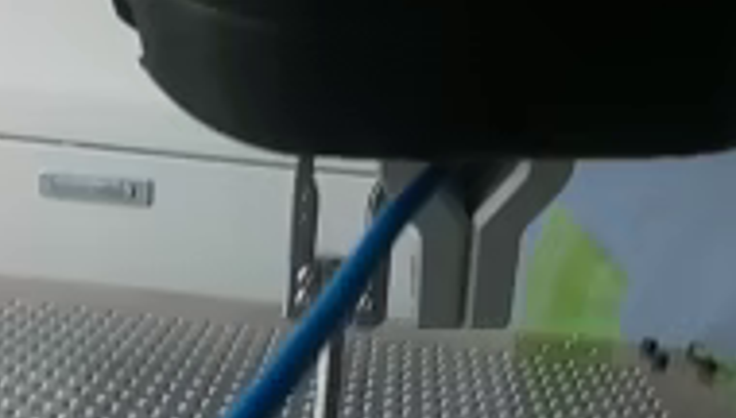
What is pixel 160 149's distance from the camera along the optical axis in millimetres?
1236

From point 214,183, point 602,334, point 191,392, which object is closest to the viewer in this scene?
point 191,392

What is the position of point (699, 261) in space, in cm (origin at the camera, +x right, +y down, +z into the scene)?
(29.1, 4.6, 103.4)

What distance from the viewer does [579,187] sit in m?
1.146

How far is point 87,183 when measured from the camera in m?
1.239

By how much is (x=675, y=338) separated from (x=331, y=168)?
0.425 m

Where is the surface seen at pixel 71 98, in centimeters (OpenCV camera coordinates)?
(-36.1, -13.4, 144.2)

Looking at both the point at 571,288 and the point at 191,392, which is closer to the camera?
the point at 191,392

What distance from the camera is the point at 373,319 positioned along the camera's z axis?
36.7 centimetres

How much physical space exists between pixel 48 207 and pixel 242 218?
0.671ft

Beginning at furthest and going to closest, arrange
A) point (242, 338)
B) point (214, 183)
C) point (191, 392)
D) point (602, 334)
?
point (214, 183)
point (602, 334)
point (242, 338)
point (191, 392)

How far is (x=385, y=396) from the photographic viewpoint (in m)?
0.617

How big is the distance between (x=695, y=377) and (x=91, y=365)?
35.6 cm

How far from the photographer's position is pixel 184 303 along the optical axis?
755 millimetres

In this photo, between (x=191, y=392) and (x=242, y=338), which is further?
(x=242, y=338)

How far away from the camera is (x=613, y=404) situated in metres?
0.641

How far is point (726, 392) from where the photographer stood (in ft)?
2.242

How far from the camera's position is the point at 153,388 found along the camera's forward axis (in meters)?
0.590

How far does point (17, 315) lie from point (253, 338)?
0.140m

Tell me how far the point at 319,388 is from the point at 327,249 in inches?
34.51

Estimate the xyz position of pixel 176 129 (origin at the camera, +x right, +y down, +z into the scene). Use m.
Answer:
(-0.216, -0.089, 1.333)

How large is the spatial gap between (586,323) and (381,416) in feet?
0.835
